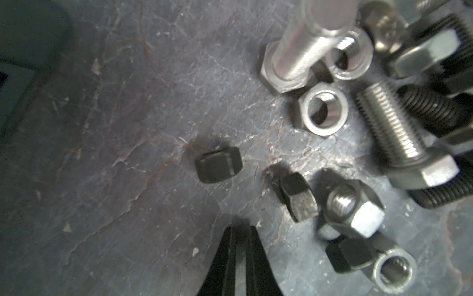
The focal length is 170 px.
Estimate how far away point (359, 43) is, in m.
0.080
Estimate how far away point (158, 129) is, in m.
0.093
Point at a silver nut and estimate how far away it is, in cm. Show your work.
Position in the image: (353, 212)
Edges: (338, 231), (371, 189)
Size in the image = sqrt((371 - 338)^2 + (231 - 189)^2) = 53 px
Actual size: about 2.5 cm
Depth = focal length * actual size / size in the image = 170 * 2.5 / 53 = 8.0 cm
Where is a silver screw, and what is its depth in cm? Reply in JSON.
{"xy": [419, 168], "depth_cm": 7.4}
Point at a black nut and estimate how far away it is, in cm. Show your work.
Position in the image: (303, 207)
Edges: (286, 202), (311, 191)
Size in the image = sqrt((311 - 286)^2 + (202 - 191)^2) = 27 px
Actual size: about 1.2 cm
Depth = focal length * actual size / size in the image = 170 * 1.2 / 27 = 7.6 cm
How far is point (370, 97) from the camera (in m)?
0.081
